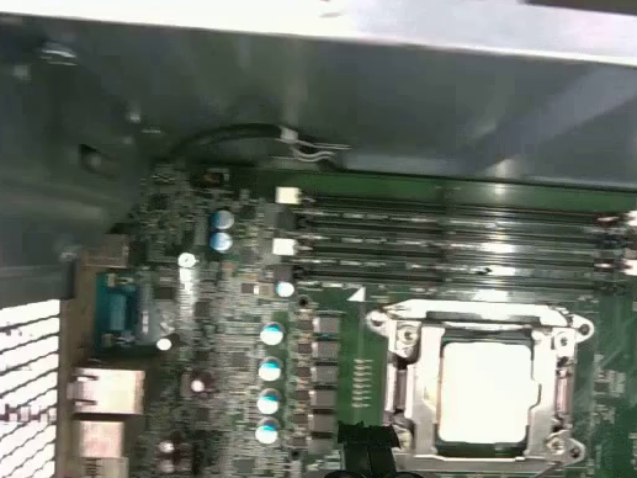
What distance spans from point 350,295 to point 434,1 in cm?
16.0

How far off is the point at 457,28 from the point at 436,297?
0.16 meters

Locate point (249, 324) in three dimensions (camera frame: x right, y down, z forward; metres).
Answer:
(-0.030, 0.037, 0.212)

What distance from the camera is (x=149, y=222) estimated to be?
212mm

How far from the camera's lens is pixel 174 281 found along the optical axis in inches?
8.33

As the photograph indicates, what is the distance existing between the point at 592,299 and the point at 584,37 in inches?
7.29

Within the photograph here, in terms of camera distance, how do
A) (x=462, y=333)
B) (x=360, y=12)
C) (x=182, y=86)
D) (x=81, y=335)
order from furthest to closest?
1. (x=462, y=333)
2. (x=81, y=335)
3. (x=182, y=86)
4. (x=360, y=12)

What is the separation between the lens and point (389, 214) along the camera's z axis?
0.21 m

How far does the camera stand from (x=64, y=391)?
17.5 cm

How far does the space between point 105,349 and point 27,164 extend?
120 mm

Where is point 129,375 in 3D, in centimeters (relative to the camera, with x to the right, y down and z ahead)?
(-7.0, 5.0, 18.0)

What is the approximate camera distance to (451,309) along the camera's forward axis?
212mm

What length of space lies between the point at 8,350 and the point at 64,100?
0.08m

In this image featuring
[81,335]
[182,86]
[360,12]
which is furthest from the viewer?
[81,335]

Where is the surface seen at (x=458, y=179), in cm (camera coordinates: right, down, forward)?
(6.2, -2.6, 21.5)

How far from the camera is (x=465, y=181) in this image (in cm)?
21.5

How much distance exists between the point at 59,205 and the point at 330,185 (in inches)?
4.56

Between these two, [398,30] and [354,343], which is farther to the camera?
[354,343]

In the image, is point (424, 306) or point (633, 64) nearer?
point (633, 64)

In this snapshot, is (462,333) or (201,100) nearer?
(201,100)

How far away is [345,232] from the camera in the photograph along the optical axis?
212 mm

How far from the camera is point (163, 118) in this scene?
15.1 centimetres

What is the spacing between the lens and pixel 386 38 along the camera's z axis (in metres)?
0.06
